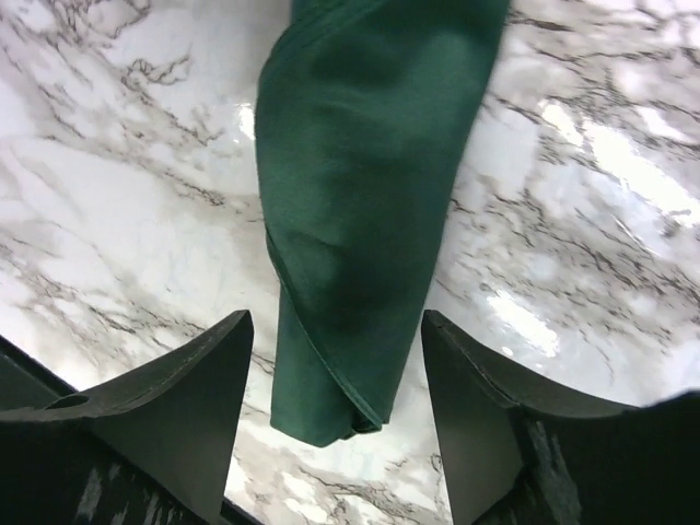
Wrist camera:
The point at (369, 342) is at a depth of 16.8cm.
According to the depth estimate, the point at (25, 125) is 20.8cm from the camera.
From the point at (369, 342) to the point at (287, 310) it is 3.6cm.
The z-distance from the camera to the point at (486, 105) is 15.7cm.
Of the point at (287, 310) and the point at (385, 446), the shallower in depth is the point at (287, 310).
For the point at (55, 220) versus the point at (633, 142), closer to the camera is the point at (633, 142).
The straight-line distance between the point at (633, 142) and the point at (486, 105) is 5.3cm.
